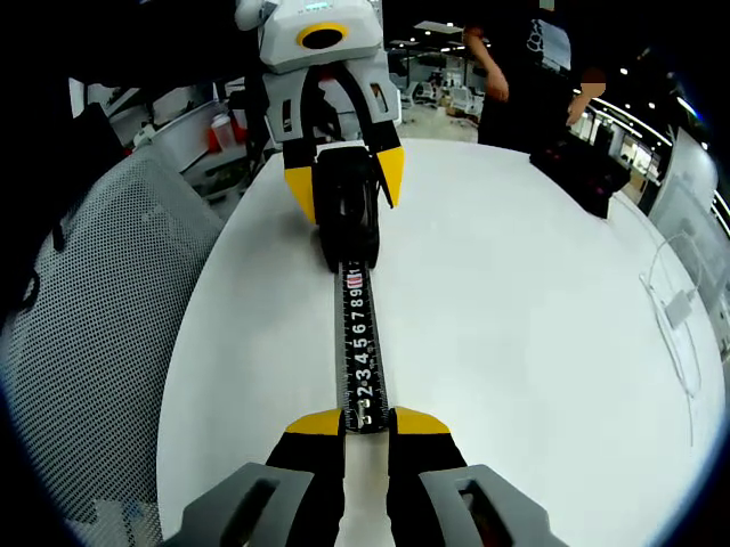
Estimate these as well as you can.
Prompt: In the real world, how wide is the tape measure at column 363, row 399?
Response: 2.6 cm

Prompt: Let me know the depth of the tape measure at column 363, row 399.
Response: 11.9 cm

